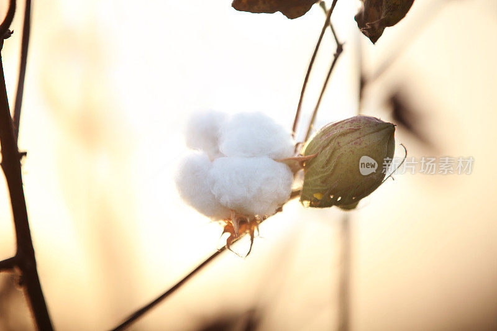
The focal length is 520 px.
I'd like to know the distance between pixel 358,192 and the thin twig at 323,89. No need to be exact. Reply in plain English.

It's about 6 cm.

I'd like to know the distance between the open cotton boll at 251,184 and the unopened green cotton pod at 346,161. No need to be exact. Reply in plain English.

It's about 5 cm.

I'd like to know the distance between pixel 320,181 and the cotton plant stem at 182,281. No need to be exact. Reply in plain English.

It's about 8 cm.

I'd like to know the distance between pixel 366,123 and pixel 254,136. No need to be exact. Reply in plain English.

It's about 6 cm.

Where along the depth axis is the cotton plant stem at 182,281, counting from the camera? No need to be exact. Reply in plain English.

It's roughly 24 cm from the lens.

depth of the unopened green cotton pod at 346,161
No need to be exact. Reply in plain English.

Roughly 26 cm.

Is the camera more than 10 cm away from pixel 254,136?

Yep

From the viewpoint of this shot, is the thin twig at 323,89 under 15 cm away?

Nope

